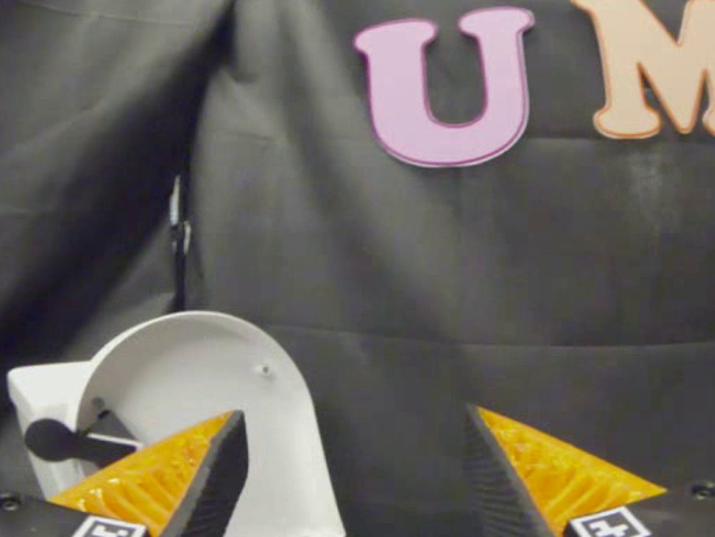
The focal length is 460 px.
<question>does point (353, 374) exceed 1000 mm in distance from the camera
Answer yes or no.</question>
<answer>No.</answer>
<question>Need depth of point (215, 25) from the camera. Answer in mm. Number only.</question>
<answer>732</answer>
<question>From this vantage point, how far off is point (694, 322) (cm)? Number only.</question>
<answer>53.9</answer>
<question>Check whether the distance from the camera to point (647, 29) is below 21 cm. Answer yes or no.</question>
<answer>No.</answer>
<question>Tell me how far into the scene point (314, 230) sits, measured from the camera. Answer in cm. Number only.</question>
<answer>73.6</answer>
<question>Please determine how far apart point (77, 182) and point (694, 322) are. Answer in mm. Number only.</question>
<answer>952</answer>
